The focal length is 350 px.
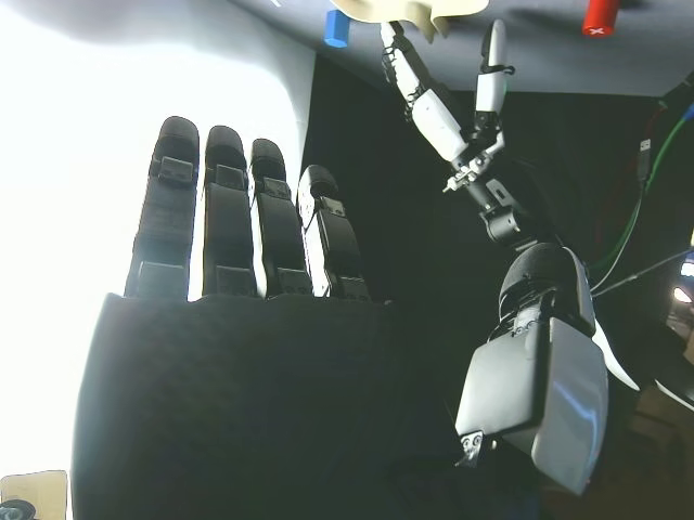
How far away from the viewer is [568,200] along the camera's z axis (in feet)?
2.352
